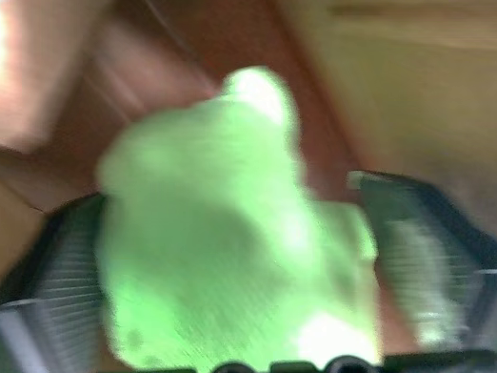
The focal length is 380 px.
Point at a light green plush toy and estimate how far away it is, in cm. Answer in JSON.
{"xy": [205, 255], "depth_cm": 8.2}
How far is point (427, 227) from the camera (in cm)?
7.9
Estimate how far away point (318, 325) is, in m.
0.079
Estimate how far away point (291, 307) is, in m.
0.079
